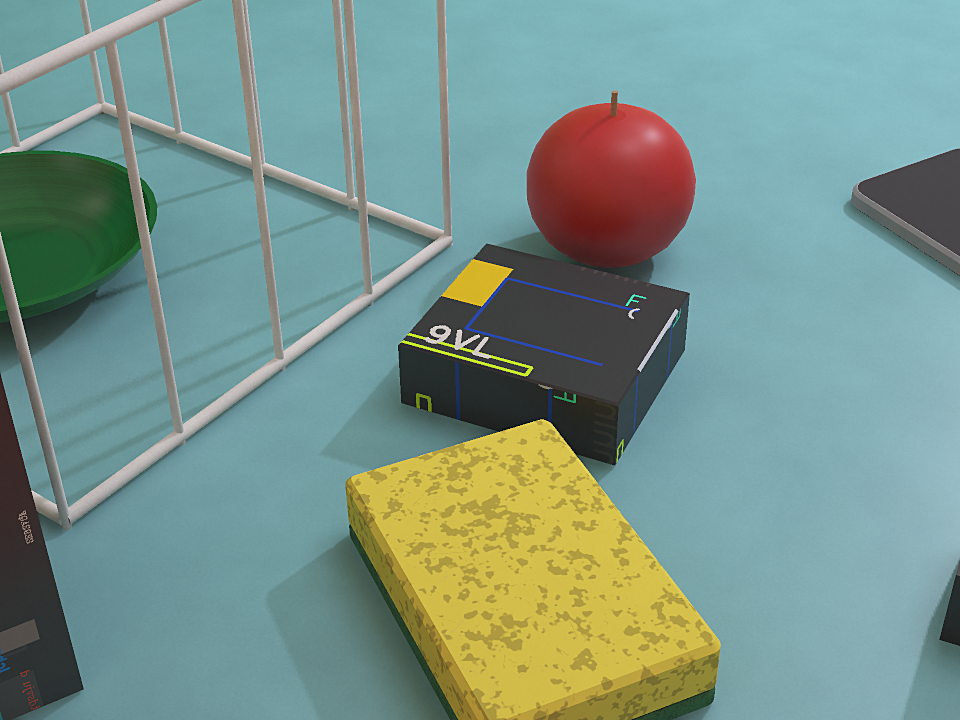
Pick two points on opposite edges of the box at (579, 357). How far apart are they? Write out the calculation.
Real size ≈ 9.0 cm
Edge pixels: (426, 313), (664, 382)
Apparent size = √((664 - 426)² + (382 - 313)²) = 248 px
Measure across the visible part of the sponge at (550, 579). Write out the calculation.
Real size ≈ 7.5 cm
Edge pixels: (414, 654), (635, 533)
Apparent size = √((635 - 414)² + (654 - 533)²) = 252 px
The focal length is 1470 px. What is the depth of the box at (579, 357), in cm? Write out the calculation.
Depth = focal length · real size / apparent size = 1470 · 9.0 / 248 = 53.3 cm
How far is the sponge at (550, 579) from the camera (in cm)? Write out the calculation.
Depth = focal length · real size / apparent size = 1470 · 7.5 / 252 = 43.8 cm
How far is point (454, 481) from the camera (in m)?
0.463
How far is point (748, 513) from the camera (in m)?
0.487
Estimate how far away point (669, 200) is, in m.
0.571
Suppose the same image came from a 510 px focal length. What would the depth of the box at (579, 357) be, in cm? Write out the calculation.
Depth = focal length · real size / apparent size = 510 · 9.0 / 248 = 18.5 cm
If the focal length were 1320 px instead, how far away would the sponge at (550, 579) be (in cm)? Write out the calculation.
Depth = focal length · real size / apparent size = 1320 · 7.5 / 252 = 39.3 cm
